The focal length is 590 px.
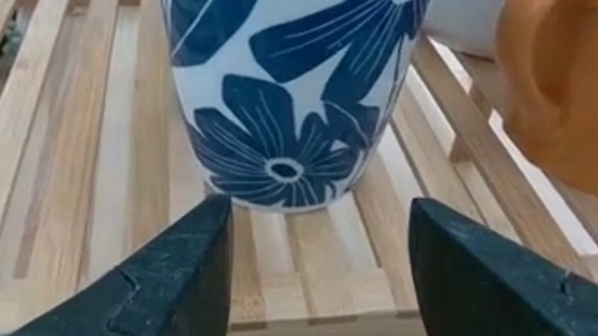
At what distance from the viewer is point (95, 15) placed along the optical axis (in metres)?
0.307

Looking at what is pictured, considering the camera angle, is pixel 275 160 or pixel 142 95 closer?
pixel 275 160

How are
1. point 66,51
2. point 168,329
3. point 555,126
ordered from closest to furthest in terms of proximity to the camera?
point 168,329
point 555,126
point 66,51

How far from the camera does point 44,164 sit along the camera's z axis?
0.723 ft

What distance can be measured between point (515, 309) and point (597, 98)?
163 mm

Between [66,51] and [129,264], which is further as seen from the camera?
[66,51]

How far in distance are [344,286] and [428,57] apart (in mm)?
162

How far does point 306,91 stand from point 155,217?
0.259ft

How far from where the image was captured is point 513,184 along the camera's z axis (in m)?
0.237

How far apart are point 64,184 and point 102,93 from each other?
0.060 m

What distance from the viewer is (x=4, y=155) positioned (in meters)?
0.216

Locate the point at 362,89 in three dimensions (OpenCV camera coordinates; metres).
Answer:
(0.017, -0.022, 0.163)

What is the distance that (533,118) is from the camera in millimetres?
222

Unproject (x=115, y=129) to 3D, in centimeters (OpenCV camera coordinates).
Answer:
(-7.6, -1.6, 23.9)

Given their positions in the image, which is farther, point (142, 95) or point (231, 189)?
point (142, 95)

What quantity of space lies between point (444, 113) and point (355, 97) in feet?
0.387

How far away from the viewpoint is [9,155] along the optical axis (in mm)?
216

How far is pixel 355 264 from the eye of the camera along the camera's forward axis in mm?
197

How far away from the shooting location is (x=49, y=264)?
183 millimetres

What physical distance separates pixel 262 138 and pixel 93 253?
6.9cm

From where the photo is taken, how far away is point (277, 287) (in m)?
0.186

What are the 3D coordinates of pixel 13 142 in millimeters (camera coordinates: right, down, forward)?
(-112, -10, 222)

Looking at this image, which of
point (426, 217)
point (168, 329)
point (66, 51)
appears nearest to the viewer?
point (168, 329)
